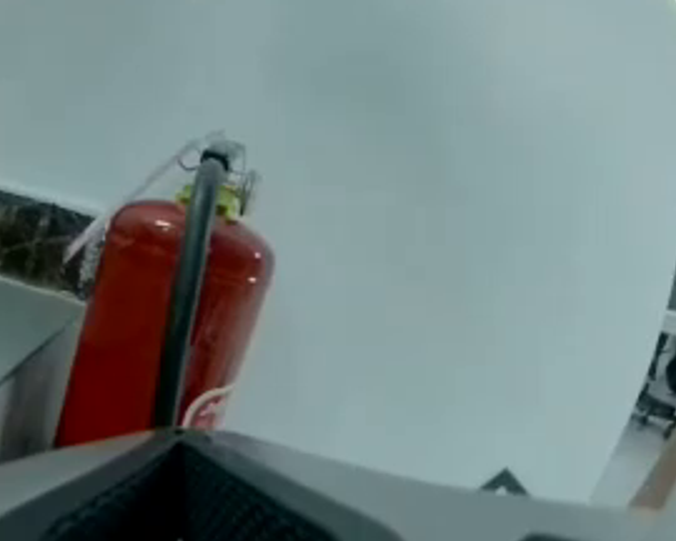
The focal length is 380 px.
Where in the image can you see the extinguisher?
(151, 316)

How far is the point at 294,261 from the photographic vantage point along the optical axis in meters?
0.423

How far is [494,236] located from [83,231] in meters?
0.497

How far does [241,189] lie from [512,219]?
1.323ft

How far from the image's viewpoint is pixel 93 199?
1.056 feet

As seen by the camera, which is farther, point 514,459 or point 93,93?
point 514,459

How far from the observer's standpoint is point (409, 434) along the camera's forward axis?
0.526 m

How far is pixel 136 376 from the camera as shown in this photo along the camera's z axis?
21.3 cm

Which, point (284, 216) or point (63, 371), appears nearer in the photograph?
point (63, 371)

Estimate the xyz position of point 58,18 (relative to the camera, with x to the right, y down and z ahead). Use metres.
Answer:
(-0.277, -0.281, 0.279)

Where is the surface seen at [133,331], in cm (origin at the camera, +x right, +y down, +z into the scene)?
(-12.3, 4.1, 20.9)

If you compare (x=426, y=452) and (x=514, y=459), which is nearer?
(x=426, y=452)

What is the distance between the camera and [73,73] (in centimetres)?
29.6

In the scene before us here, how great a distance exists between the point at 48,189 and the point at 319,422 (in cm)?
41.9

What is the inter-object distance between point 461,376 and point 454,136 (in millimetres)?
310

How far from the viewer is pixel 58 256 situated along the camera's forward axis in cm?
30.0

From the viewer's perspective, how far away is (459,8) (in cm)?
46.4

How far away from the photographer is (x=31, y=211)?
0.930 feet
